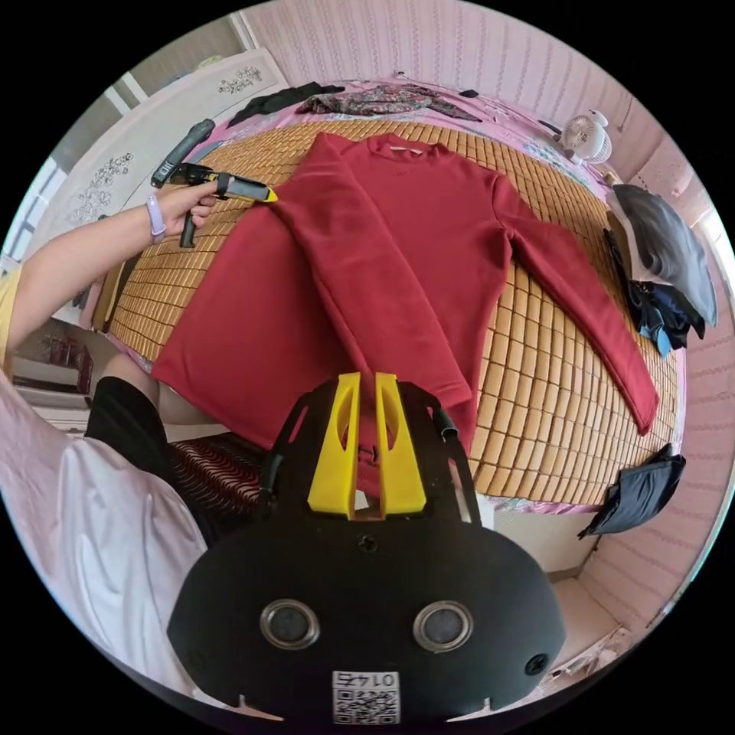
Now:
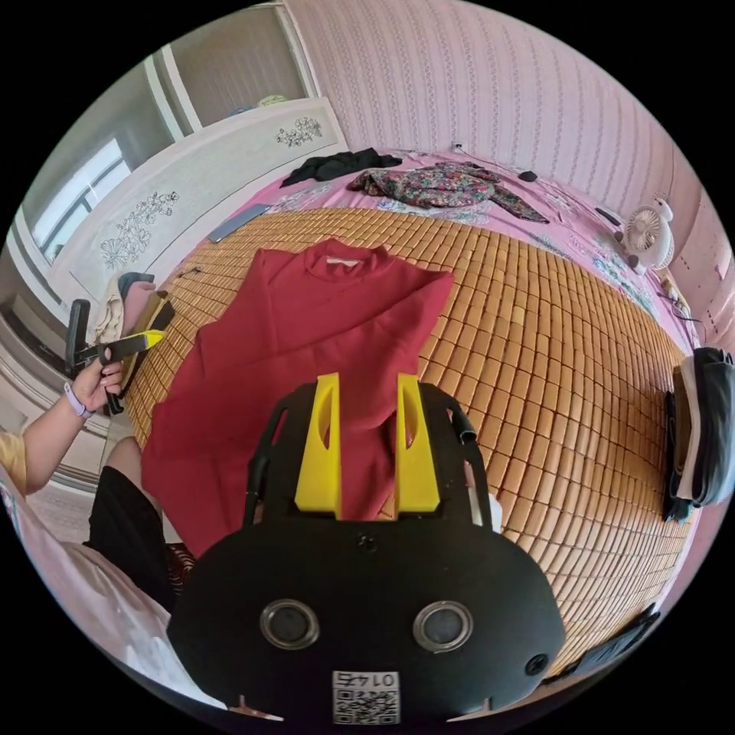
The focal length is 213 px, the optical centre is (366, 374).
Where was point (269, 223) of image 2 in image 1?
[226, 150]
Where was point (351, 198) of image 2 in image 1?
[301, 118]
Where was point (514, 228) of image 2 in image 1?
[447, 123]
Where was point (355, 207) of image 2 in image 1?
[306, 122]
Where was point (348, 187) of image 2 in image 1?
[297, 112]
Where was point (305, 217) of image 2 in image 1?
[261, 137]
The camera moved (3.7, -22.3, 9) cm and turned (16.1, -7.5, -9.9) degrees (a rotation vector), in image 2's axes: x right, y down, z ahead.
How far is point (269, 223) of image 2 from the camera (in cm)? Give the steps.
Match in image 1: (226, 150)
Lens distortion: too large to triangulate
Depth ≈ 63.7 cm
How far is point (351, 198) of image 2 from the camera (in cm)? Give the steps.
Match in image 1: (301, 118)
Lens distortion: too large to triangulate
Depth ≈ 60.4 cm
